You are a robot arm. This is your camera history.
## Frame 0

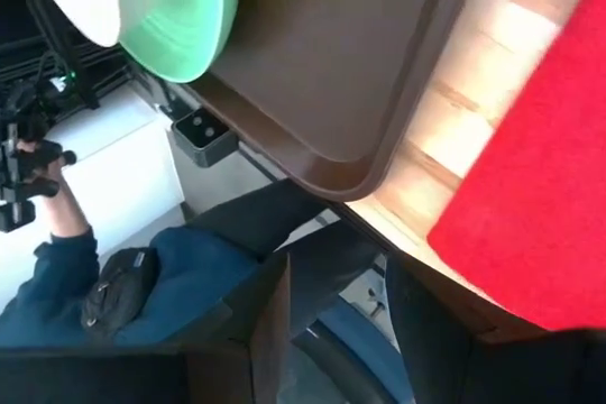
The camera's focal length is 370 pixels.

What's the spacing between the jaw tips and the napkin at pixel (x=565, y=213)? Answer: ~5 inches
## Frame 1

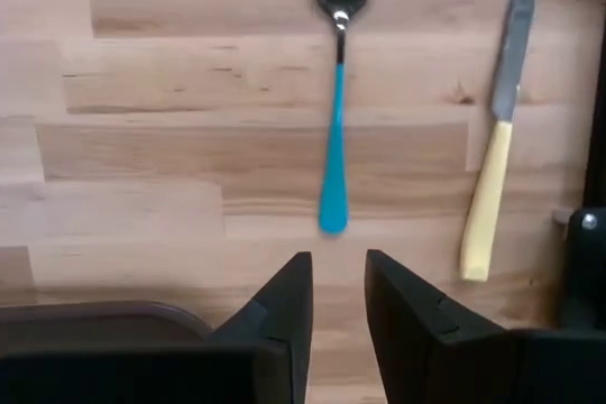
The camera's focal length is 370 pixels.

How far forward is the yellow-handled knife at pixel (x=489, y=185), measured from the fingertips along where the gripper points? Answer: ~6 inches
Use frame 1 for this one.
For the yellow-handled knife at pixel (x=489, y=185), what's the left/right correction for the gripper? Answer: Right 5 inches
